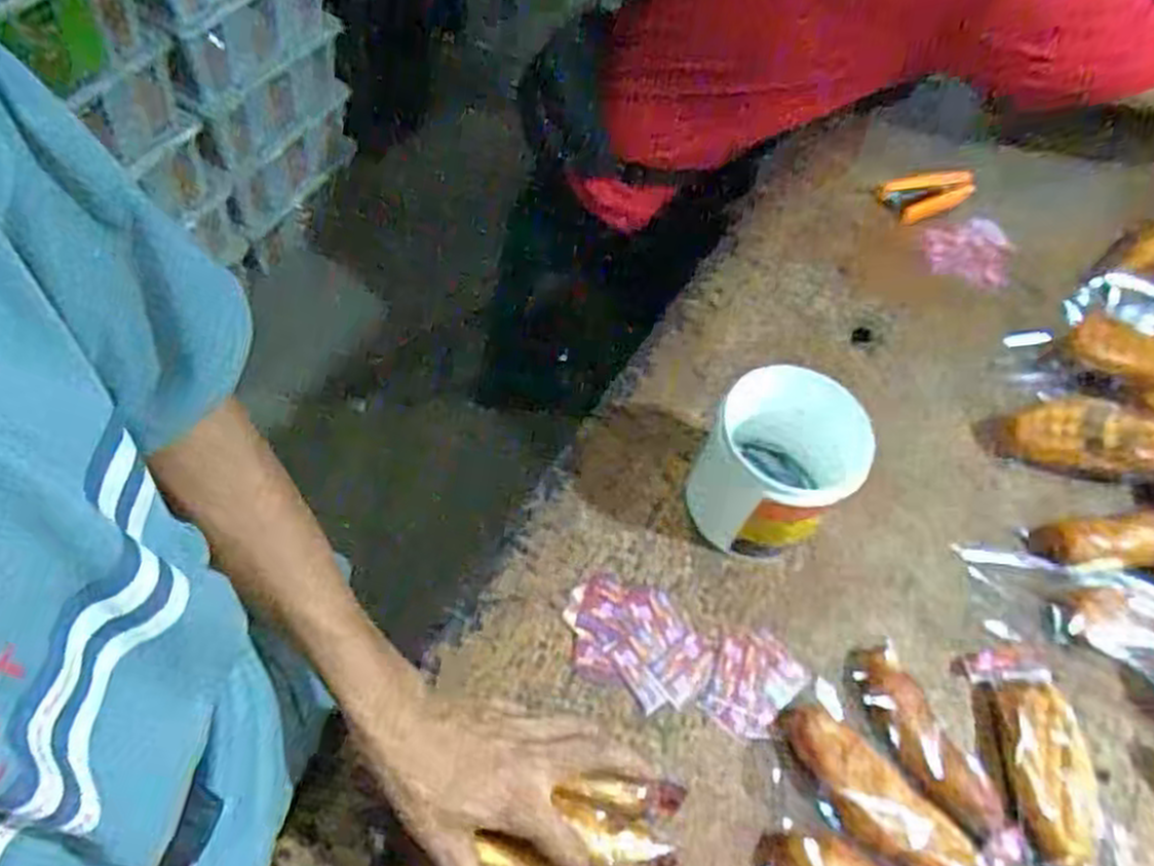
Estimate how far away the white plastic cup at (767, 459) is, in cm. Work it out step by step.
Edge pixels: (694, 457), (875, 456)
Actual span ≈ 14.0 cm
Span in the image = √((875 - 694)² + (457 - 456)²) = 181 px
Focal length ≈ 830 px
Distance from the camera = focal length × actual span / span in the image = 830 × 14.0 / 181 = 64.2 cm
